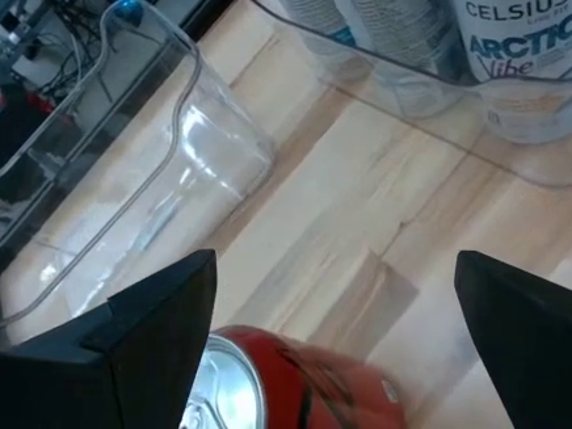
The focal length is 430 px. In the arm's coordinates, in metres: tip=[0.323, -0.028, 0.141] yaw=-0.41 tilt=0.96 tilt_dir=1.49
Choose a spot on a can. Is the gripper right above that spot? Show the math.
Can: at (273, 383)
Spot straight below the gripper: (436, 362)
Offset right in the image ≈ -0.036 m
Offset up in the image ≈ -0.021 m
Image right, in the arm's axes = (cos(yaw), sin(yaw)) = (cos(-0.41), sin(-0.41)) = (0.917, -0.399)
Image up, in the arm's axes = (-sin(yaw), cos(yaw)) = (0.399, 0.917)
Move = offset right × image right + offset up × image up = -0.036 × (0.917, -0.399) + (-0.021) × (0.399, 0.917) = (-0.041, -0.005) m
Goal = tip + move = (0.323, -0.028) + (-0.041, -0.005) = (0.282, -0.033) m
Length of the move = √((-0.041)² + (-0.005)²) = 0.041 m
Lined up (within 0.02 m)? 0.041 ≥ 0.02, so no
